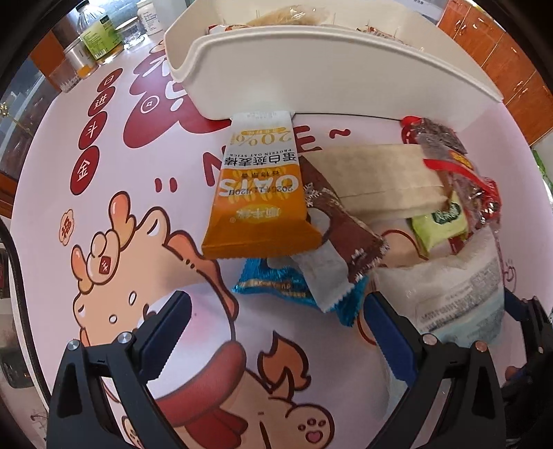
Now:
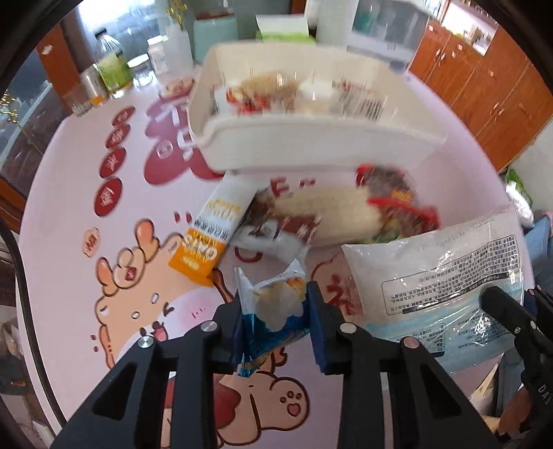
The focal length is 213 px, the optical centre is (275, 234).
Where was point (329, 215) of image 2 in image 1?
[378, 179]
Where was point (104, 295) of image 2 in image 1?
[80, 293]
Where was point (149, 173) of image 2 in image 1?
[129, 134]
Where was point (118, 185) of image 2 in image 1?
[95, 155]
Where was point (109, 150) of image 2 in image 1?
[91, 117]
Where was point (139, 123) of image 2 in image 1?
[124, 83]
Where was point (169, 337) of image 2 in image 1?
hidden
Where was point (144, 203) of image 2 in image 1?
[121, 171]
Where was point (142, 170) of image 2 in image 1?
[121, 132]
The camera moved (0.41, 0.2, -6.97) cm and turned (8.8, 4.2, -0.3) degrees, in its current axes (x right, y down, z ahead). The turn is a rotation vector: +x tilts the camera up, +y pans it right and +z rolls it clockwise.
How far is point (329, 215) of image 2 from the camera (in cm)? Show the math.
In image 1: (378, 179)
Lens distortion: too large to triangulate
Estimated depth ≈ 20.0 cm
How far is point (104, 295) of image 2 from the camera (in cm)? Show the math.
In image 1: (80, 293)
Lens distortion: too large to triangulate
Estimated depth ≈ 17.4 cm
